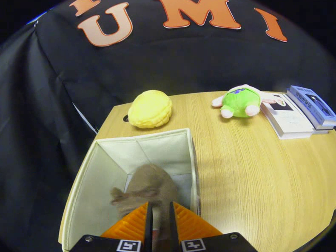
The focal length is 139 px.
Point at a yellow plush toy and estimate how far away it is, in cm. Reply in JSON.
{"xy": [150, 109], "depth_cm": 42.3}
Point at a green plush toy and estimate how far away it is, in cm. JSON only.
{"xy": [239, 102], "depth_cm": 34.5}
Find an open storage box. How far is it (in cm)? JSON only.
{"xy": [88, 187], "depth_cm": 22.2}
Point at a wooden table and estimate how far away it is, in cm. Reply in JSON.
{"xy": [267, 187], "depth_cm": 25.0}
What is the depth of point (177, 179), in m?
0.329
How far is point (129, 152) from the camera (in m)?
0.274
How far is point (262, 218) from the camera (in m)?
0.206
